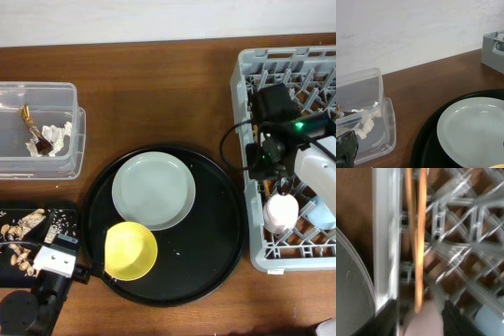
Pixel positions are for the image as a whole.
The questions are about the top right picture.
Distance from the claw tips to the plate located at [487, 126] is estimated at 25.6 centimeters.
